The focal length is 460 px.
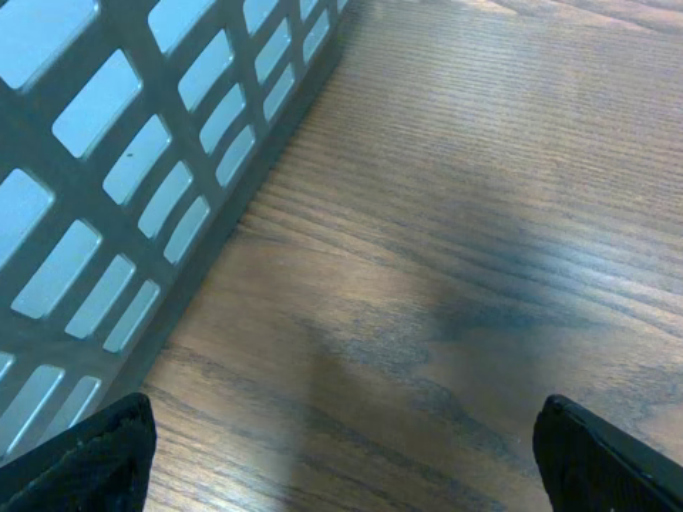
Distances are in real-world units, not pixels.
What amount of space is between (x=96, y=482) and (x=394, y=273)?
14.8cm

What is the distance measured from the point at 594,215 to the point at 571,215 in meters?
0.010

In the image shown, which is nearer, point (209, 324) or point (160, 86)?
point (160, 86)

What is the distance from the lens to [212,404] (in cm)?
18.8

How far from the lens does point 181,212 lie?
178 millimetres

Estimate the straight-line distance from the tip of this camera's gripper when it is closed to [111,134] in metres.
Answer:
0.096

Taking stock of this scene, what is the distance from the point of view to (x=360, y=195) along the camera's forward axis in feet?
0.737

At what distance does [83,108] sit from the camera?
25.6 cm

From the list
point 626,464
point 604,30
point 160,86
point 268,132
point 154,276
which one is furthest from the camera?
point 604,30

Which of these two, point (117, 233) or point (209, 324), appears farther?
point (209, 324)

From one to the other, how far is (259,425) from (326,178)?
0.119 m

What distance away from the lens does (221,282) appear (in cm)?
21.1

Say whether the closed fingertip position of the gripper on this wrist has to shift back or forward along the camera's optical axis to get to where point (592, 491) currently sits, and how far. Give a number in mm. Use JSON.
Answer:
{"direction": "back", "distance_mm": 19}

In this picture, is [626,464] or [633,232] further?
[633,232]

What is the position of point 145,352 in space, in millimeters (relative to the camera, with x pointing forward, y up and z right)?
(191, -40, -81)

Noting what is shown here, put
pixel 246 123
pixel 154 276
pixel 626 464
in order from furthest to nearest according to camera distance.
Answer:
pixel 246 123 > pixel 154 276 > pixel 626 464

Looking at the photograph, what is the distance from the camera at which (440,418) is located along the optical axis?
179 millimetres

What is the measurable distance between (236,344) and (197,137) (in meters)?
0.087

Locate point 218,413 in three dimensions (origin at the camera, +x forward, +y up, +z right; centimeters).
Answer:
(18.7, -6.4, -5.0)

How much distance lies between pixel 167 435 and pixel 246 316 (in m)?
0.057

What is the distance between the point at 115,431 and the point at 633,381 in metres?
0.183

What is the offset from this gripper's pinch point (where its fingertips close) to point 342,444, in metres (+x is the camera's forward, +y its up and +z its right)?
(0.083, -0.039, 0.001)

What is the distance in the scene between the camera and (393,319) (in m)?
0.197

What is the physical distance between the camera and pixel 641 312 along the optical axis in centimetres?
19.0

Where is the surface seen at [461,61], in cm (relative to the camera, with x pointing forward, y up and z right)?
(25.6, 10.8, 6.6)

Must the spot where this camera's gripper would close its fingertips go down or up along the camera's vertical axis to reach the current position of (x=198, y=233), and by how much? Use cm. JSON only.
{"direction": "up", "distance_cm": 4.3}

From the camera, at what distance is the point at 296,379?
19.0cm
